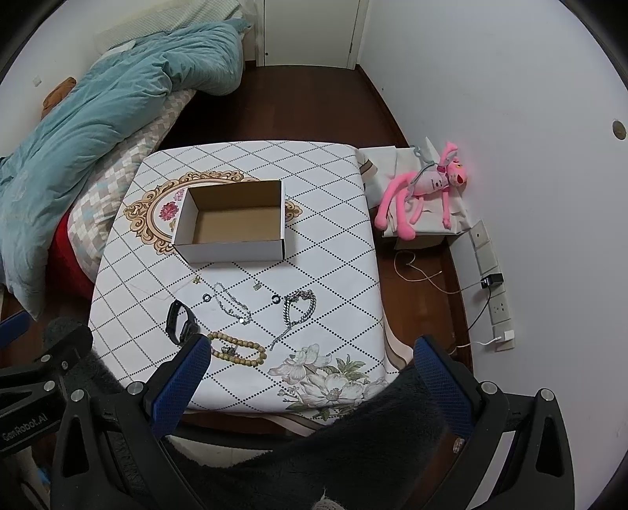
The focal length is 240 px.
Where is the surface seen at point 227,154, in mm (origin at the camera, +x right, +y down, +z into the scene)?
(-204, -267, 509)

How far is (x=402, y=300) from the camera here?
0.867 meters

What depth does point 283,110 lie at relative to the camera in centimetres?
132.1

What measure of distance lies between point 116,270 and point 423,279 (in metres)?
1.002

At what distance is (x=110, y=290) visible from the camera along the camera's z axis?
0.354 meters

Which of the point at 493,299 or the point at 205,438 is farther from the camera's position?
the point at 493,299

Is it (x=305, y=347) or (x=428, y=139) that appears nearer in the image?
(x=305, y=347)

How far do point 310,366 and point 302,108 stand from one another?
1.555m

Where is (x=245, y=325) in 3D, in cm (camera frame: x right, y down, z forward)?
(-10.6, 9.2, 36.3)

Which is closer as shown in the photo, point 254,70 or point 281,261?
point 281,261

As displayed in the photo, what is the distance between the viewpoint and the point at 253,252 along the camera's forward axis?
14.89 inches

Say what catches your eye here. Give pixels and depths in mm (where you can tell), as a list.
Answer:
- thin silver chain (232,303)
- thick silver chain bracelet (299,308)
- open white cardboard box (232,246): 354 mm
- black wristband (179,318): 354 mm
- wooden bead bracelet (237,348)
- pink plush toy (425,188): 793 mm

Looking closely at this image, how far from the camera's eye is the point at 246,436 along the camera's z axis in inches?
12.98

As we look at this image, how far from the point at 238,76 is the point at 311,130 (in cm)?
63.8

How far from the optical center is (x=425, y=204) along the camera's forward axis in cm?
82.5

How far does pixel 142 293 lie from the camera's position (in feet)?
1.186

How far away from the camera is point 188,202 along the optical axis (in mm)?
382

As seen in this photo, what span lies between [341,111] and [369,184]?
89.0 cm
